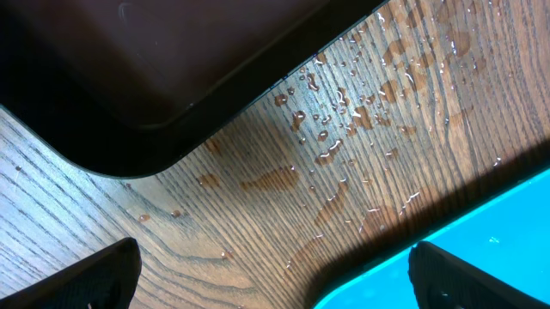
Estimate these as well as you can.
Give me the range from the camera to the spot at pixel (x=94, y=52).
~0.113 metres
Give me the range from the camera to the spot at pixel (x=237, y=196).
~0.153 metres
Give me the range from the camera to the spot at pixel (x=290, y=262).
~0.176 metres
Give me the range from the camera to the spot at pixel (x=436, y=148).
~0.166 metres
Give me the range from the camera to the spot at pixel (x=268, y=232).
~0.165 metres
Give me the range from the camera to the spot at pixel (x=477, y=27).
~0.144 metres
